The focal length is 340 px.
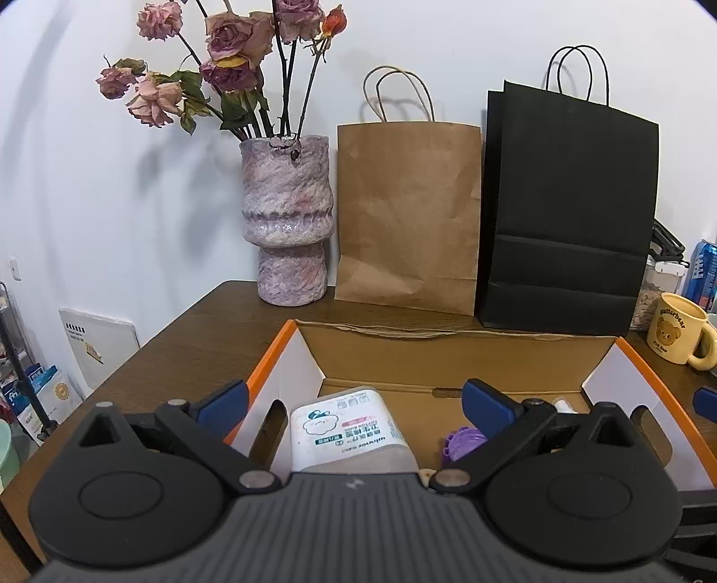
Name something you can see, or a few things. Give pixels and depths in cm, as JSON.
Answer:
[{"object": "white cotton-bud container", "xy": [350, 433], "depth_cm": 17.6}, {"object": "brown paper bag", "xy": [408, 215], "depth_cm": 45.1}, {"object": "purple ridged cap", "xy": [464, 444], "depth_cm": 22.8}, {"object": "open cardboard box", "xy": [453, 354], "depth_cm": 29.7}, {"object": "black paper bag", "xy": [569, 211], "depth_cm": 36.0}]

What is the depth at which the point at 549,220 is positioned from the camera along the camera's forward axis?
0.371m

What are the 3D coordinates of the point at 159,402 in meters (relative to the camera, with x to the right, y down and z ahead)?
(-0.201, 0.105, 0.289)

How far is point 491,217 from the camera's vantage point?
0.408m

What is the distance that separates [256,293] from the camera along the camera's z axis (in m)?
0.540

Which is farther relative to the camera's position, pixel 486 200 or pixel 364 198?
pixel 364 198

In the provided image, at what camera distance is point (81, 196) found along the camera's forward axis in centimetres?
61.5

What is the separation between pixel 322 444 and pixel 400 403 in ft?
0.474

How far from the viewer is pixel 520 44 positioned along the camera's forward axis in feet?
1.187

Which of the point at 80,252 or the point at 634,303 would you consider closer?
the point at 634,303

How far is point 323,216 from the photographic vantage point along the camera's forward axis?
456mm

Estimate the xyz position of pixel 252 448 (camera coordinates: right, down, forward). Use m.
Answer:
(-0.066, 0.094, 0.189)

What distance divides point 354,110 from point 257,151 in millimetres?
177

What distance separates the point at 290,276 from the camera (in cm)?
47.4

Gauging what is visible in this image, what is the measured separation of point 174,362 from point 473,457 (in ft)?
1.244

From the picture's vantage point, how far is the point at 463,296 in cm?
46.4

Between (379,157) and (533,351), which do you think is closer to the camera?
(533,351)

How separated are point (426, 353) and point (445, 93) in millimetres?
390
